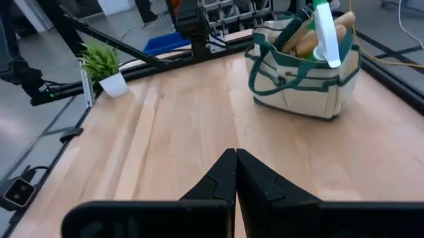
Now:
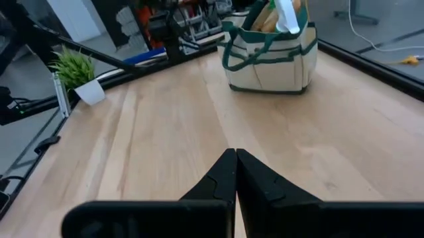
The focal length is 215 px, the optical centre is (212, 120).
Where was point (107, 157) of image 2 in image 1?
[124, 160]
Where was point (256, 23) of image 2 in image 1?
[291, 40]
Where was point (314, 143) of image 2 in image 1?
[337, 186]
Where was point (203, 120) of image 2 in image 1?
[222, 135]
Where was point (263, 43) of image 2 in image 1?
[296, 69]
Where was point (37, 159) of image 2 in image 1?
[62, 149]
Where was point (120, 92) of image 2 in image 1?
[142, 86]
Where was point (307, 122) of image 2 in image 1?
[333, 158]
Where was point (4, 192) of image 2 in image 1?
[30, 182]
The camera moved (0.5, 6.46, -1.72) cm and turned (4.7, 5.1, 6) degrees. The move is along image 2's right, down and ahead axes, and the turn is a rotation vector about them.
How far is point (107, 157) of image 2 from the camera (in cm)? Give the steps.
Same point in image 1: (124, 160)
Lens distortion: small
Without the rotation = (124, 160) rotated by (-4.7, -5.1, -6) degrees = (105, 191)
Shift in y = 191 - 157 = 34 px
Pixels from centre = 191 - 120 = 71 px
Depth = (focal length * move down - pixels from centre * move ahead) / shift = (215 * 6.46 - 71 * (-1.72)) / 34 = (1388.9 - (-122.12)) / 34 = 1511.02 / 34 = 44.4 cm
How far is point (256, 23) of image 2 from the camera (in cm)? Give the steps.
Same point in image 1: (291, 40)
Lens distortion: small
Without the rotation = (291, 40) rotated by (-4.7, -5.1, -6) degrees = (261, 55)
Shift in y = 55 - 23 = 32 px
Pixels from centre = 55 - 120 = -65 px
Depth = (focal length * move down - pixels from centre * move ahead) / shift = (215 * 6.46 - (-65) * (-1.72)) / 32 = (1388.9 - 111.8) / 32 = 1277.1 / 32 = 39.9 cm
